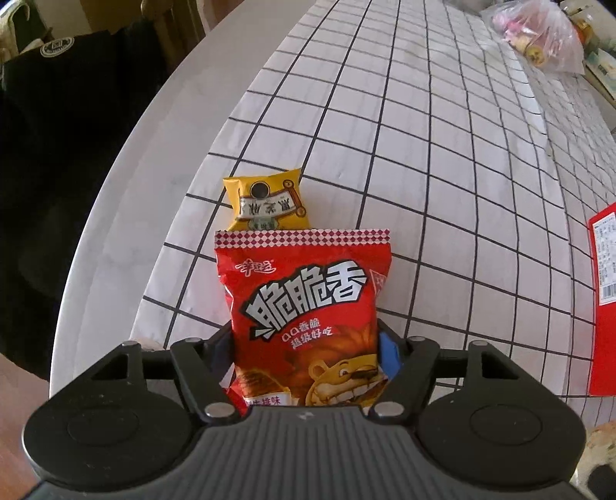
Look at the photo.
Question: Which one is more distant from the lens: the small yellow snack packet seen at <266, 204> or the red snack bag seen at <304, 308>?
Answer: small yellow snack packet

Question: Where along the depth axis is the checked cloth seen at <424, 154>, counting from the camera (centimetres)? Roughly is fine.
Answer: 21

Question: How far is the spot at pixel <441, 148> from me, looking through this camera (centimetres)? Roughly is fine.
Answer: 22

